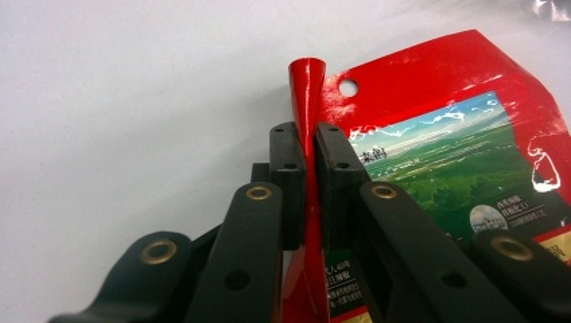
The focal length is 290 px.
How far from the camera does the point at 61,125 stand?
4.18 inches

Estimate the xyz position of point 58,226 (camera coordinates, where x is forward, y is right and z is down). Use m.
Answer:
(0.095, -0.074, 0.022)

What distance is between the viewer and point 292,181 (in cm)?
7.8

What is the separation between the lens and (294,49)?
0.126 meters

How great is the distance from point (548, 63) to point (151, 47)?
17.9cm

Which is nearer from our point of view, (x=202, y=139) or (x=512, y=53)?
(x=202, y=139)

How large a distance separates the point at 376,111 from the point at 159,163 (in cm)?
8.3

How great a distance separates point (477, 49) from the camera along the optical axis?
124 mm

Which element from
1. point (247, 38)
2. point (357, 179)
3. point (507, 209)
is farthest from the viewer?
point (247, 38)

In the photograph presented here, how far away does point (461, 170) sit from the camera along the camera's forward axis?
10.7cm

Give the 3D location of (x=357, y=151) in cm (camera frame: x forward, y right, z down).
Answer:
(10.5, 2.6, -0.3)

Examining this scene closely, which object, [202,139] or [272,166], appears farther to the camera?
[202,139]

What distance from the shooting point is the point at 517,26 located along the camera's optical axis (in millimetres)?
140

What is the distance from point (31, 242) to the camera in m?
0.093

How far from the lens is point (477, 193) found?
10.5 cm

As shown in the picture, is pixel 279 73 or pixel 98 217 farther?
pixel 279 73

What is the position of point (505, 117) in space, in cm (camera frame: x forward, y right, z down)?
(11.3, 8.6, -1.7)

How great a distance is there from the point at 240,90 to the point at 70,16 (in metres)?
0.080

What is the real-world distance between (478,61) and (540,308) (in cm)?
10.8

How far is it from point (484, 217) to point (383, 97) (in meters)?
0.056

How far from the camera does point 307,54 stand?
0.411 feet

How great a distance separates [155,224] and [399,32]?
0.427 feet

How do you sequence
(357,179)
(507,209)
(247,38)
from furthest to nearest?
(247,38) → (507,209) → (357,179)
